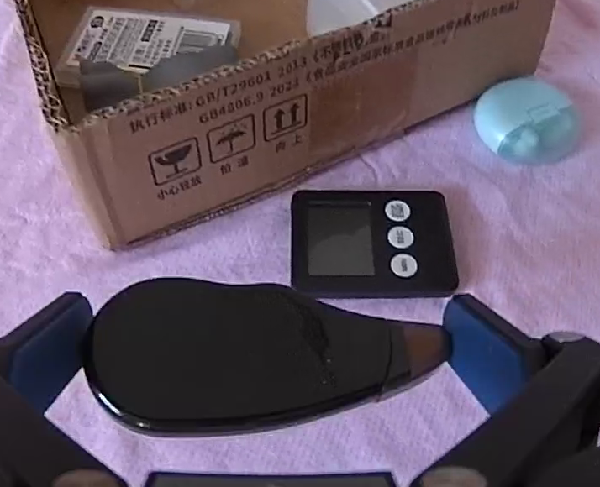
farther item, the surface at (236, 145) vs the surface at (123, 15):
The surface at (123, 15)
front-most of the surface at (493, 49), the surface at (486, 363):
The surface at (486, 363)
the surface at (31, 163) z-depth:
29.2 cm
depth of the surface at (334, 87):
25.2 cm
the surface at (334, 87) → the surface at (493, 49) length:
9.5 cm
